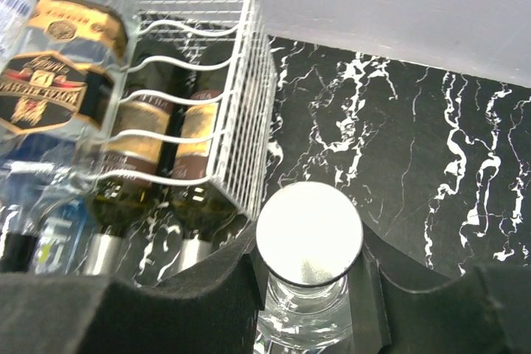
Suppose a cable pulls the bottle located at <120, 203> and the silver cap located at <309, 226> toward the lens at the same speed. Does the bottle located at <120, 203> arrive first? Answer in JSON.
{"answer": "no"}

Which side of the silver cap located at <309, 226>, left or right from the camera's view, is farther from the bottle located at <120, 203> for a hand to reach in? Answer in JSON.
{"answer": "right"}

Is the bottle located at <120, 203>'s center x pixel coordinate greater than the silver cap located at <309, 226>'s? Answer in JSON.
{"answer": "no"}

